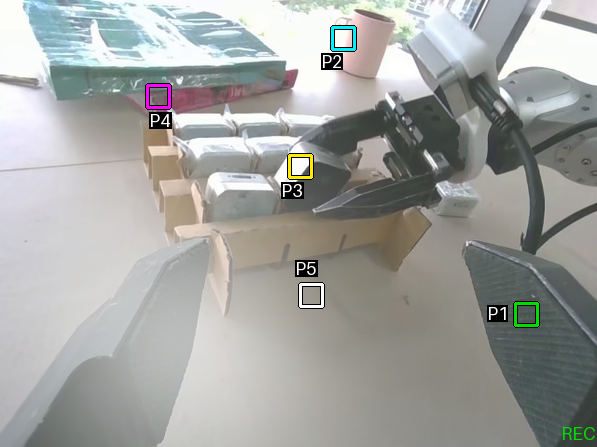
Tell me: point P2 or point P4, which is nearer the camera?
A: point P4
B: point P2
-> A
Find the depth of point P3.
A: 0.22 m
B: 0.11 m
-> A
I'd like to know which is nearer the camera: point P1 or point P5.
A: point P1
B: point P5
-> A
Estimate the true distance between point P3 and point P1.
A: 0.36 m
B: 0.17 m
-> B
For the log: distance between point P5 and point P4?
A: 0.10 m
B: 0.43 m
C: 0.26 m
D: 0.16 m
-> C
